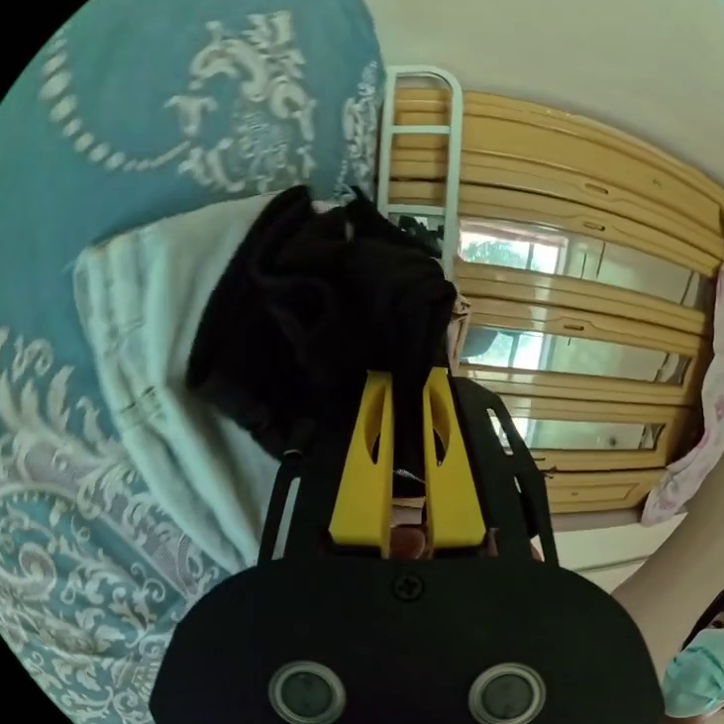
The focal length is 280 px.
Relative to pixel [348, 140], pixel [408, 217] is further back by thirty centimetres.
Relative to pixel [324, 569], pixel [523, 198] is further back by sixty-four centimetres.
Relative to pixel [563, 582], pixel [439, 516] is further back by three centimetres.
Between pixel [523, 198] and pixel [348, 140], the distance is fifty-six centimetres.
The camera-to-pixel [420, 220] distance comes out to eighty-one centimetres.
